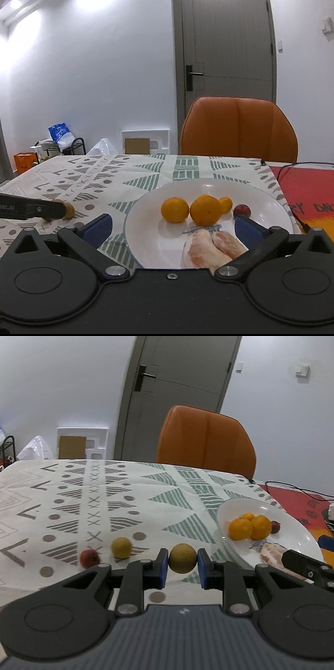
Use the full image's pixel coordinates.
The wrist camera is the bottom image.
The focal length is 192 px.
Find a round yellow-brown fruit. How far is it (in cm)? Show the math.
Pixel: (182, 558)
Edge pixels: (182, 543), (182, 574)
Size in pixels = 574 - 543 = 31 px
Actual size ≈ 2.3 cm
Distance from the camera = focal length · actual size / size in pixels = 192 · 2.3 / 31 = 14.2 cm
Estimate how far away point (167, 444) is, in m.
0.639
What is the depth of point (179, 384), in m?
1.381
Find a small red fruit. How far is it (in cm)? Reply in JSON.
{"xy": [90, 558], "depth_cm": 18.6}
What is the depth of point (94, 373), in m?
1.114
